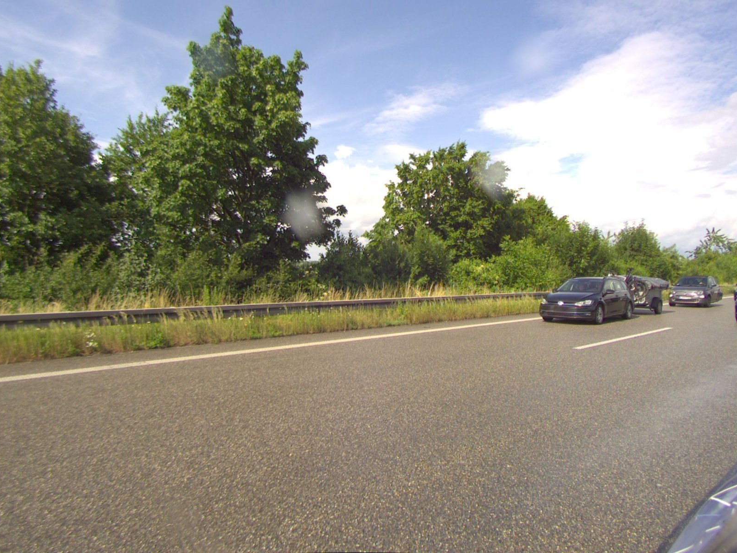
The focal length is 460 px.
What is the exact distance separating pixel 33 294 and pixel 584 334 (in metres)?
13.3

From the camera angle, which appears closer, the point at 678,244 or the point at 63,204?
the point at 63,204

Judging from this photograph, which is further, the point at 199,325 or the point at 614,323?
the point at 614,323

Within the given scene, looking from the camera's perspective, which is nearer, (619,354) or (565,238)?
(619,354)

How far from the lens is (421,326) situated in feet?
42.1

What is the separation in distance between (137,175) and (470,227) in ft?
85.4

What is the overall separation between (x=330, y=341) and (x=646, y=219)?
3823cm

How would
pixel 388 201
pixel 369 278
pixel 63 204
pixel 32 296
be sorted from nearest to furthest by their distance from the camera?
pixel 32 296 → pixel 63 204 → pixel 369 278 → pixel 388 201

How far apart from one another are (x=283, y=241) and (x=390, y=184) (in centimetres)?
1598

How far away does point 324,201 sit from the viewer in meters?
14.9

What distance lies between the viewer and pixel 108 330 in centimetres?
867

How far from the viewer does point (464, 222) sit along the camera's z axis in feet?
96.0

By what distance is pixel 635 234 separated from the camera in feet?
125

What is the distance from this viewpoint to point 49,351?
7813 millimetres

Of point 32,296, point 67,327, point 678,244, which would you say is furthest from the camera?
point 678,244

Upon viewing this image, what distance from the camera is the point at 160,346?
29.4ft

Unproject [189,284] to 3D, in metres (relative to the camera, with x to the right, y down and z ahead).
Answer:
(-4.98, 0.21, 12.59)

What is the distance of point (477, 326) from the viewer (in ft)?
41.8

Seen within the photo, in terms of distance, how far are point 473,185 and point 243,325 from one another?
21.3 meters

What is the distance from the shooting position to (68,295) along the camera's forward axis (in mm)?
10747

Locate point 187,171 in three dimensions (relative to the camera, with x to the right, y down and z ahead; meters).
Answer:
(-5.04, -2.82, 12.56)

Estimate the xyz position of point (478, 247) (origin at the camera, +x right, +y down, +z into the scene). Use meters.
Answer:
(6.80, -1.74, 28.55)

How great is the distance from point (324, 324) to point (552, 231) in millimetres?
28669
